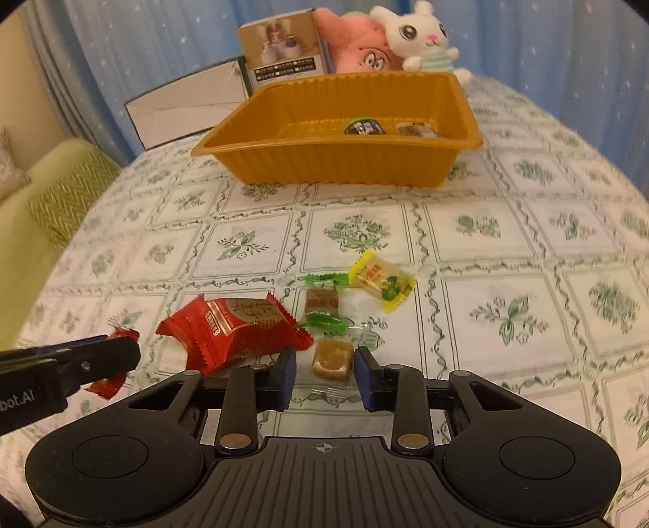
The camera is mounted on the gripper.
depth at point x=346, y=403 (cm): 15.3
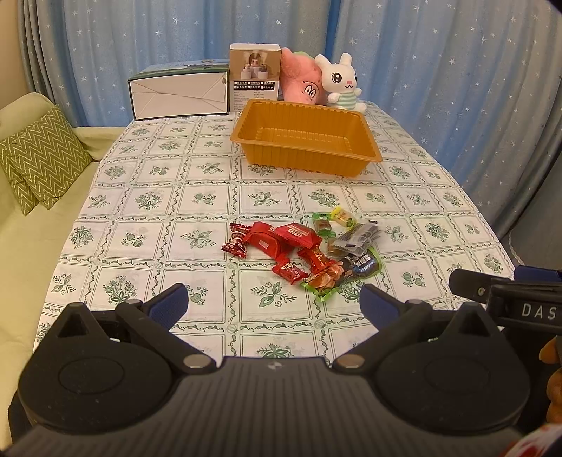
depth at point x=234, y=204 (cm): 41.4
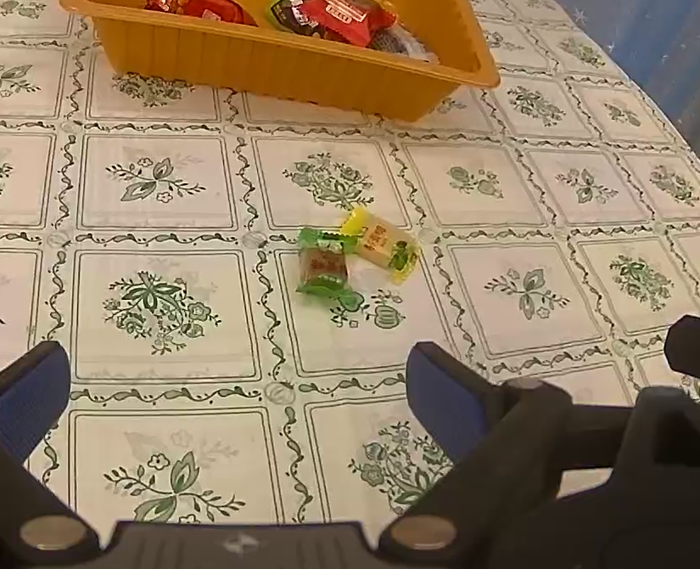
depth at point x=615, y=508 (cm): 6.8
